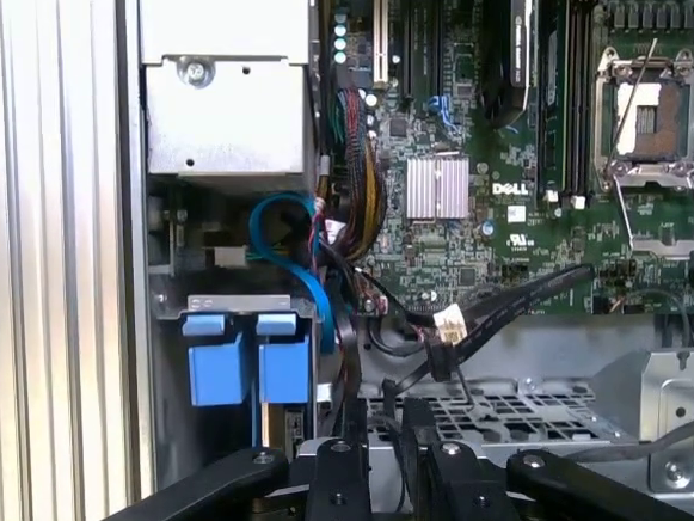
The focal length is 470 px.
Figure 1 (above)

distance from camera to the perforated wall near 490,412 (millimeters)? In camera coordinates, the perforated wall near 490,412 has a depth of 318 millimetres.
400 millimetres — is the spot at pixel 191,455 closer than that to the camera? Yes.
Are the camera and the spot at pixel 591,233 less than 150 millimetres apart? No.
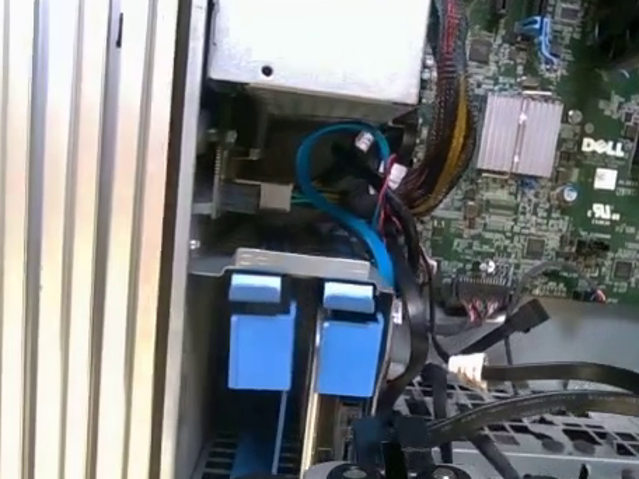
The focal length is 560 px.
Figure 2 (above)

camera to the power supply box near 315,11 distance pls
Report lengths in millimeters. Seen from the camera, the power supply box near 315,11 lies at a depth of 163 millimetres.
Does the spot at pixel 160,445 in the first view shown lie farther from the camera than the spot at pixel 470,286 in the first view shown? No.
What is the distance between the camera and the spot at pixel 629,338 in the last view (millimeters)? Looking through the camera, the spot at pixel 629,338 in the last view is about 346 millimetres away.
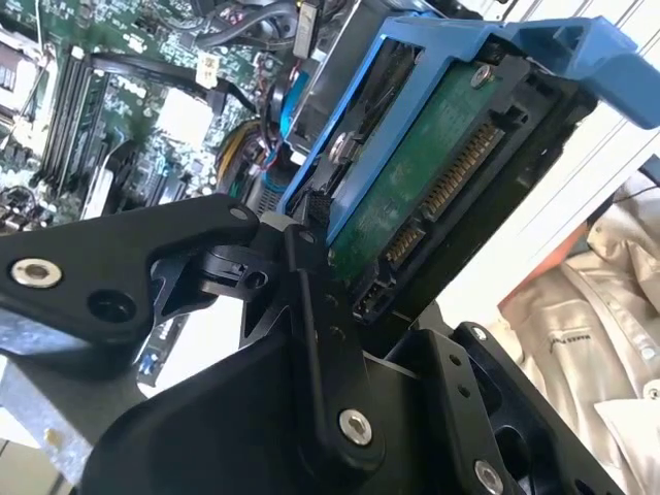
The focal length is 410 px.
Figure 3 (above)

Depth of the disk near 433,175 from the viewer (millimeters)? In camera coordinates, the disk near 433,175 has a depth of 100 millimetres.
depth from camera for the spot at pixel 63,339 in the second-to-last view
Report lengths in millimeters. The range from the camera to the spot at pixel 63,339 in the second-to-last view is 337 millimetres.
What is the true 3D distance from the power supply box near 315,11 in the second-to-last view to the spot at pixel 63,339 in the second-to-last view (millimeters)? The distance from the power supply box near 315,11 in the second-to-last view to the spot at pixel 63,339 in the second-to-last view is 265 millimetres.
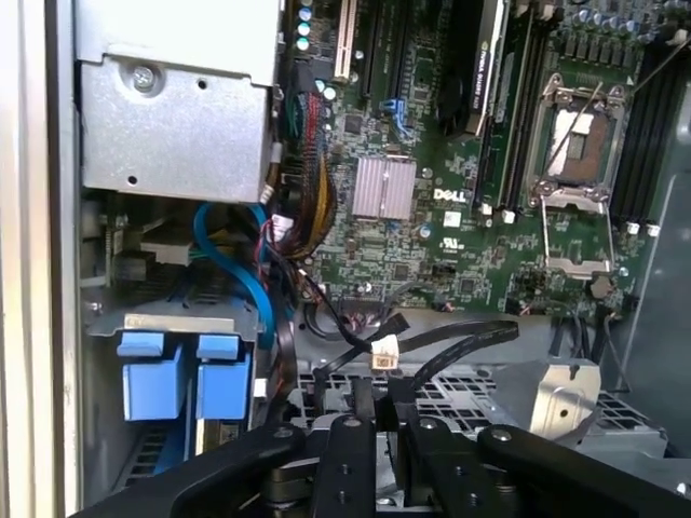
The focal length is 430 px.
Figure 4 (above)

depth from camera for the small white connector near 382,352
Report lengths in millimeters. The distance from the camera to the small white connector near 382,352 is 224 millimetres.
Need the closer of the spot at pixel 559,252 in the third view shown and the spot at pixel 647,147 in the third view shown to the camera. For the spot at pixel 559,252 in the third view shown versus the spot at pixel 647,147 in the third view shown, closer to the camera is the spot at pixel 647,147 in the third view shown.
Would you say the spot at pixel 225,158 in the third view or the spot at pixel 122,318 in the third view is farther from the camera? Looking at the spot at pixel 225,158 in the third view and the spot at pixel 122,318 in the third view, the one further back is the spot at pixel 225,158 in the third view.
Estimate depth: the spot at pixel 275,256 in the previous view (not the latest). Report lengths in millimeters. The spot at pixel 275,256 in the previous view (not the latest) is at a depth of 109 millimetres.
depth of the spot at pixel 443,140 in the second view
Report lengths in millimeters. From the lens, the spot at pixel 443,140 in the second view is about 241 millimetres away.
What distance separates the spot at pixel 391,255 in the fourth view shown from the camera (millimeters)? The spot at pixel 391,255 in the fourth view shown is at a depth of 329 millimetres.
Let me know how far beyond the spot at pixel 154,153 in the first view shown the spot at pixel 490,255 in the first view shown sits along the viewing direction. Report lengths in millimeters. Along the optical axis, the spot at pixel 490,255 in the first view shown lies beyond the spot at pixel 154,153 in the first view shown by 154 millimetres.
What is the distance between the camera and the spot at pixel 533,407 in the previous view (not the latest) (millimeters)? The spot at pixel 533,407 in the previous view (not the latest) is at a depth of 95 millimetres.
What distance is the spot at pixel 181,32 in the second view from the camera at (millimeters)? The scene depth at the spot at pixel 181,32 in the second view is 158 millimetres.
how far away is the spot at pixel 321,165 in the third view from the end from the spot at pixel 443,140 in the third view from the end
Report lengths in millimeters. The spot at pixel 443,140 in the third view from the end and the spot at pixel 321,165 in the third view from the end sit about 56 millimetres from each other.
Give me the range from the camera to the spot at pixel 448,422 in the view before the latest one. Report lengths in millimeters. The range from the camera to the spot at pixel 448,422 in the view before the latest one is 75 millimetres.
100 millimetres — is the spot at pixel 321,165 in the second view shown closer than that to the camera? No.
